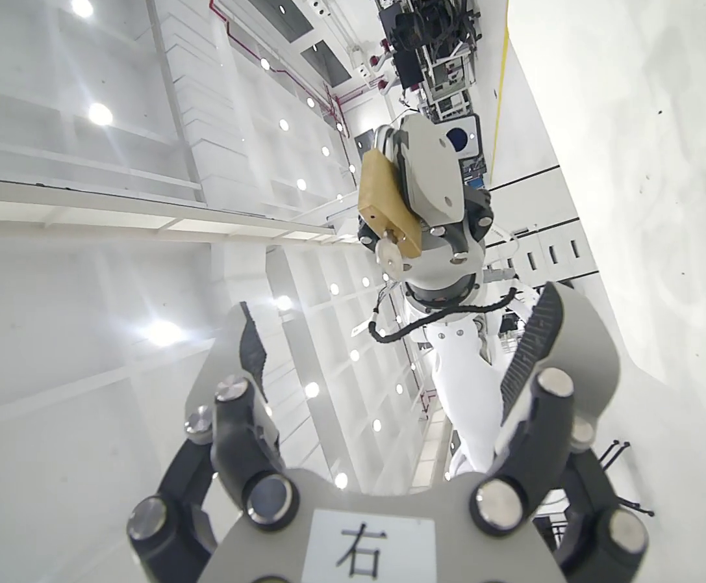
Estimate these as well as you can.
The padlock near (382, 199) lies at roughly 0.20m from the camera.
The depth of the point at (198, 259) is 4.20m.
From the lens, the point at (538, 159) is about 2.90m away.
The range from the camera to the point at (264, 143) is 5.79m.
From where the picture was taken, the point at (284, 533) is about 0.06m away.
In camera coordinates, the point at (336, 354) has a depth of 5.92m.
